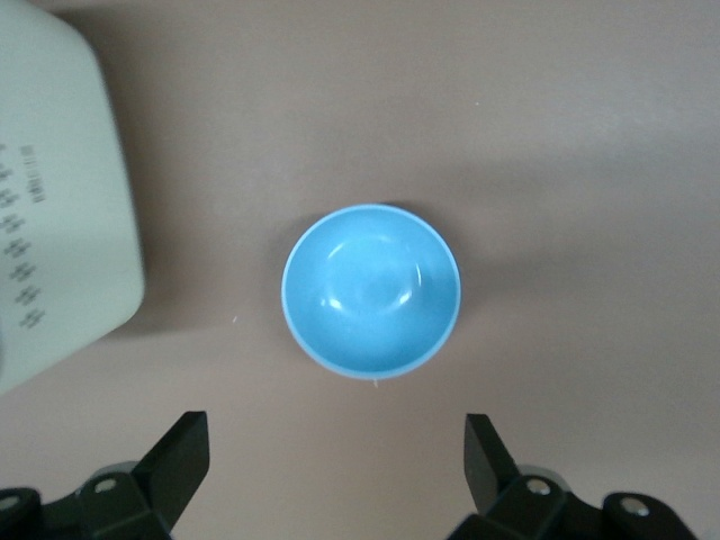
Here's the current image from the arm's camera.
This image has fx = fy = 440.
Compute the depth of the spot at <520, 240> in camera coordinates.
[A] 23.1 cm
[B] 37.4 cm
B
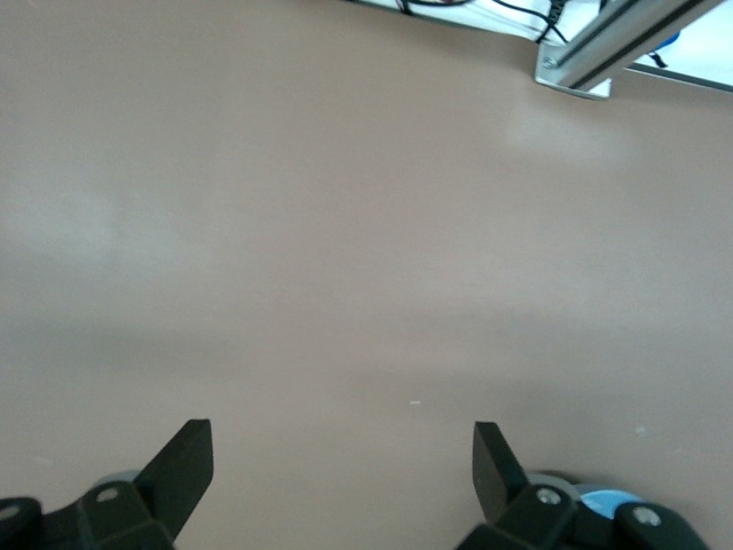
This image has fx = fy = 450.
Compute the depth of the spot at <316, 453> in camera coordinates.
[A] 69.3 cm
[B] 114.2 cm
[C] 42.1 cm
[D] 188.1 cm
C
